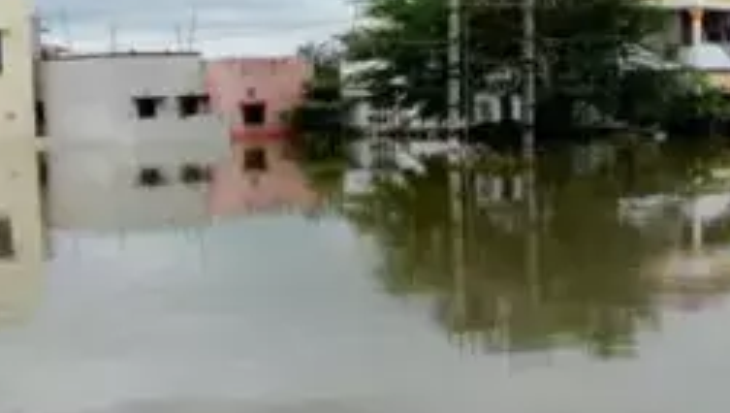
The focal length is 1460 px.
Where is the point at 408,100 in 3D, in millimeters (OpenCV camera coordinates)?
(1740, -4174, 57863)

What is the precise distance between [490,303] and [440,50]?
36.7 meters

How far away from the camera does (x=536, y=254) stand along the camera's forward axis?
75.4 ft

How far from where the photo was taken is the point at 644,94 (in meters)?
54.4

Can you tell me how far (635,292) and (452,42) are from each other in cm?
3427

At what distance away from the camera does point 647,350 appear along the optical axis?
14.9 meters

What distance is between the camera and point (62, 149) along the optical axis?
61.2m

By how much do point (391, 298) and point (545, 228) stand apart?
315 inches

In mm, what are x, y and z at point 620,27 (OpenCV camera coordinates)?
(9259, -6452, 52795)

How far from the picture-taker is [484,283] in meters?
20.2

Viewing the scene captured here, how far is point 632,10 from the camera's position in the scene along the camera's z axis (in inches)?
2081

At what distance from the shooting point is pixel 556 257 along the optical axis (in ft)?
74.2

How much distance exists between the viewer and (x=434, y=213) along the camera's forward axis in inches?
1203

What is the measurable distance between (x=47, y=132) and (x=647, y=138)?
26.0m

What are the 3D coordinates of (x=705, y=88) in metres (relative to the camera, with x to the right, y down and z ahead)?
(13.60, -4.70, 58.08)

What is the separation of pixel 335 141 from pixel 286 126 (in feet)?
20.1

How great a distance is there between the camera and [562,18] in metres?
52.7
